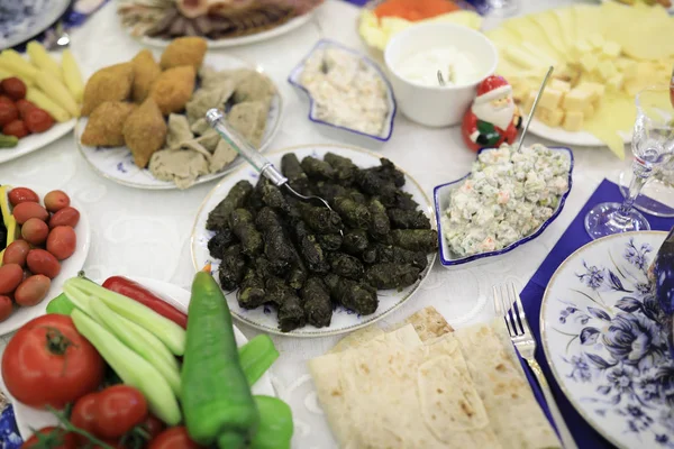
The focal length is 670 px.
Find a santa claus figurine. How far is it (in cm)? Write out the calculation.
Pixel: (491, 116)
Edge pixels: (476, 150), (502, 76)
Size in the image = √((502 − 476)² + (150 − 76)²) = 78 px
Actual size ≈ 8.7 cm
Depth = focal length × actual size / size in the image = 670 × 8.7 / 78 = 74.7 cm
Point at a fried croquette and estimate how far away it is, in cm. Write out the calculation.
Pixel: (145, 131)
Edge pixels: (139, 166), (149, 98)
Size in the image = √((149 − 139)² + (166 − 98)²) = 69 px
Actual size ≈ 7.9 cm
Depth = focal length × actual size / size in the image = 670 × 7.9 / 69 = 76.7 cm
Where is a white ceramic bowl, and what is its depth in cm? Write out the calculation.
Pixel: (437, 95)
Edge pixels: (409, 118), (465, 27)
Size in the image = √((465 − 409)² + (118 − 27)²) = 107 px
Actual size ≈ 12.7 cm
Depth = focal length × actual size / size in the image = 670 × 12.7 / 107 = 79.5 cm
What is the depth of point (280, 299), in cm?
61.8
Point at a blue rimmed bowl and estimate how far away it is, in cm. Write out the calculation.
Pixel: (446, 200)
Edge pixels: (438, 235), (571, 185)
Size in the image = √((571 − 438)² + (235 − 185)²) = 142 px
Actual size ≈ 14.7 cm
Depth = focal length × actual size / size in the image = 670 × 14.7 / 142 = 69.4 cm
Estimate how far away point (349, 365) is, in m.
0.577
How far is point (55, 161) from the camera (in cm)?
81.6
